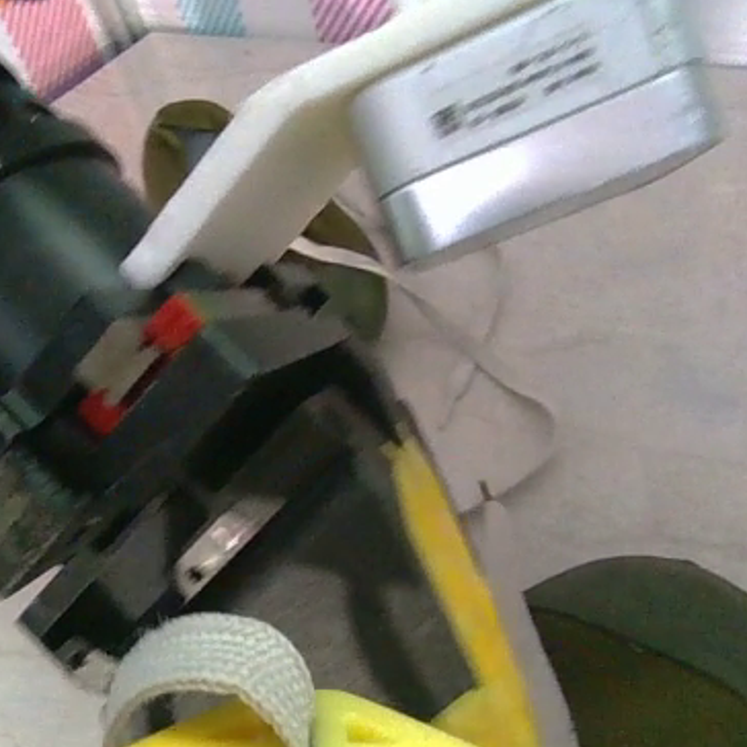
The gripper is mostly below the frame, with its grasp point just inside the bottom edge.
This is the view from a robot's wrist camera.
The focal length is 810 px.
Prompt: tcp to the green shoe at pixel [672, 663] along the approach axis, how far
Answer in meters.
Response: Roughly 0.114 m.

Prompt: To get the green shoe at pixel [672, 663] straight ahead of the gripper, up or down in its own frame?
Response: Down.

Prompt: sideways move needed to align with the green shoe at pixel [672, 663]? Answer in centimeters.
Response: Right: 11.0 cm.

